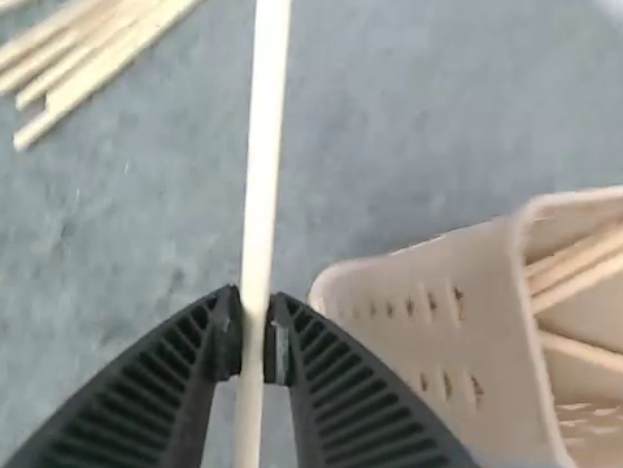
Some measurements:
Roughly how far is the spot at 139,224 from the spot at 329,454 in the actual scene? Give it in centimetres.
20.5 cm or so.

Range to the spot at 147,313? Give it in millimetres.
Close to 267 mm.

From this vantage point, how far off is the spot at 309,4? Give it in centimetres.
The camera is 31.7 cm from the spot at 309,4.

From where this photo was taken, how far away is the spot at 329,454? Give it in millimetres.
Roughly 88 mm.

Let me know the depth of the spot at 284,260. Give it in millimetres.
Its depth is about 291 mm.

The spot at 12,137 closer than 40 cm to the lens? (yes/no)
Yes

